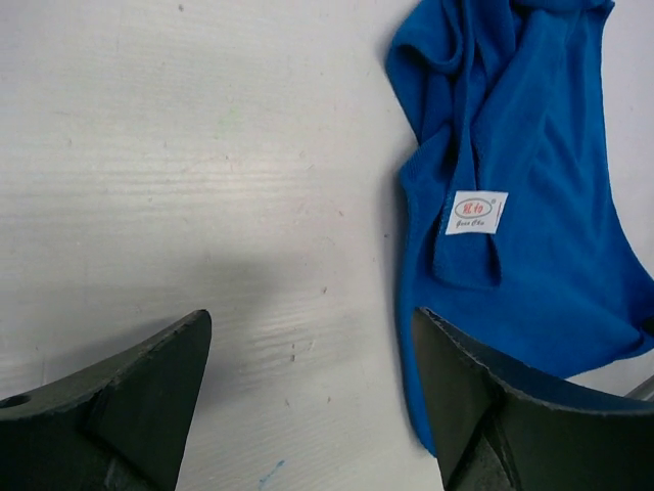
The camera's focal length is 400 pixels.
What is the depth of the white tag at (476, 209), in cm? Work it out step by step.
True size ≈ 2.7 cm
Endpoints: (476, 191), (476, 232)
Apparent size = 232 - 191 = 41 px
Depth = focal length * true size / apparent size = 400 * 2.7 / 41 = 26.3 cm
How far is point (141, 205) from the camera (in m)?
0.153
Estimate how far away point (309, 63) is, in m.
0.196
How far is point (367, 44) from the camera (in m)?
0.217
